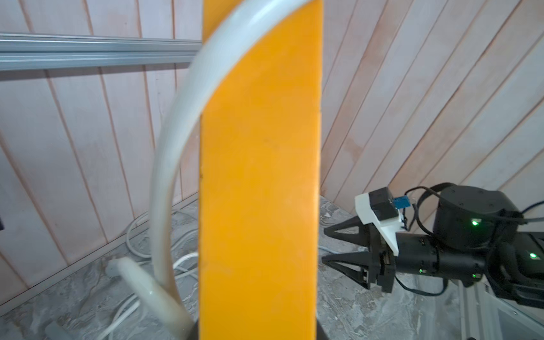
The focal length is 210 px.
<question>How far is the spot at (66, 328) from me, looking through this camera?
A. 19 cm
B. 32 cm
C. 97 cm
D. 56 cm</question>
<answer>B. 32 cm</answer>
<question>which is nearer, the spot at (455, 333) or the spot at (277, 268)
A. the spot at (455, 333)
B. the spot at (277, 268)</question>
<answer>B. the spot at (277, 268)</answer>
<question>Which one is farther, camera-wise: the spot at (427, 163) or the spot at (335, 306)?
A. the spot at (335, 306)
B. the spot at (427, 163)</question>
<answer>B. the spot at (427, 163)</answer>
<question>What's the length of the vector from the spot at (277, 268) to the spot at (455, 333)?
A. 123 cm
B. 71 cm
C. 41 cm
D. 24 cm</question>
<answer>B. 71 cm</answer>
